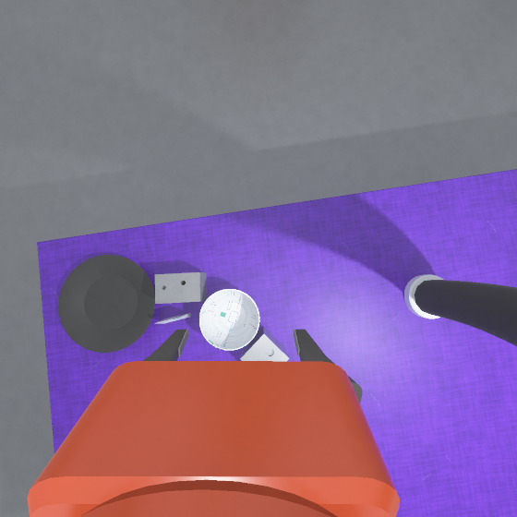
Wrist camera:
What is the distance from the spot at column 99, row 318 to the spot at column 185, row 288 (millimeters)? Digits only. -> 214
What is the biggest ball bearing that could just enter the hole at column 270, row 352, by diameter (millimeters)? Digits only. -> 14
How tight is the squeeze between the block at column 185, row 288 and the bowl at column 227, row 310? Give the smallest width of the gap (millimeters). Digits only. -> 7
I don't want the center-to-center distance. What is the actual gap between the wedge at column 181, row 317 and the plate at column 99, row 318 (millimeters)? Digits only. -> 18
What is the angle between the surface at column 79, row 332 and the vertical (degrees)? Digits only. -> 72
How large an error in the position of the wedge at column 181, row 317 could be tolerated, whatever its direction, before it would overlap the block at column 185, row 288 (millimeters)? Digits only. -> 26
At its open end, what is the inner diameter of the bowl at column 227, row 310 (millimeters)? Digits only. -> 109
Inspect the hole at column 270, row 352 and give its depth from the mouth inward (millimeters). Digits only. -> 4
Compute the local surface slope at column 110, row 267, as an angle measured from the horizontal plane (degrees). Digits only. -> 19
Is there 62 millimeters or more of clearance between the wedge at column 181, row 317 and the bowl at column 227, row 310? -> no
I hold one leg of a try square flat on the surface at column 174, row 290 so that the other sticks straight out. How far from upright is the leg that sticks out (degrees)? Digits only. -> 0
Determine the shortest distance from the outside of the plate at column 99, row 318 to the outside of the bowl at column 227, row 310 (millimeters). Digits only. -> 106
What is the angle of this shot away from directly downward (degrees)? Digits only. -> 5
